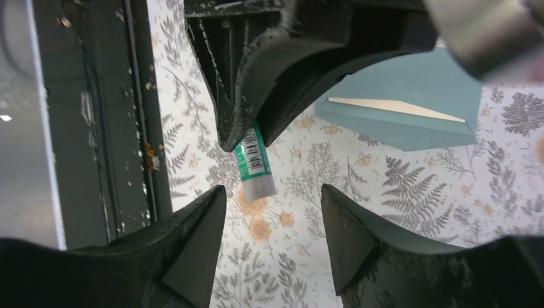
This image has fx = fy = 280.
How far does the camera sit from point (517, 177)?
I'd say 37.3 cm.
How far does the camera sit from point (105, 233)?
I'd say 37.4 cm.
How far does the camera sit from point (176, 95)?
I'd say 37.7 cm.
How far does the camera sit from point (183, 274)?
I'd say 8.2 cm.
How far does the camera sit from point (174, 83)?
I'd say 37.7 cm.
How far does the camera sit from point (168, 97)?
I'd say 37.6 cm.
